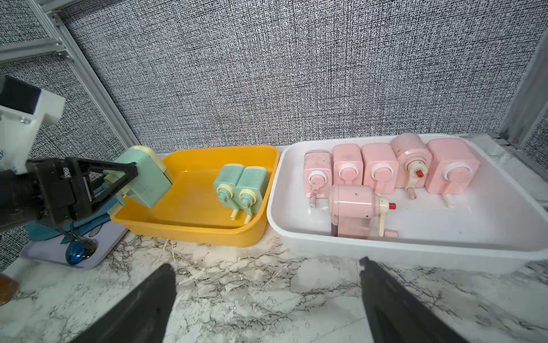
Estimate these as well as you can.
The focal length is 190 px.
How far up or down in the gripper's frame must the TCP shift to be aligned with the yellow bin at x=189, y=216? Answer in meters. Down by 0.226 m.
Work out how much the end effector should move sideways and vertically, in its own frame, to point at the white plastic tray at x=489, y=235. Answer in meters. Right by 0.339 m; down by 0.130 m.
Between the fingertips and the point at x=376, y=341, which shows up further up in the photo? The fingertips.
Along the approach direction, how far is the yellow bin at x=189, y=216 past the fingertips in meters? About 0.309 m.
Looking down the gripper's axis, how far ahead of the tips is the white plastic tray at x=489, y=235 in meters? About 0.158 m.
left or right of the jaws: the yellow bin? Left.
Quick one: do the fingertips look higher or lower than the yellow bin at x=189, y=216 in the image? Lower.
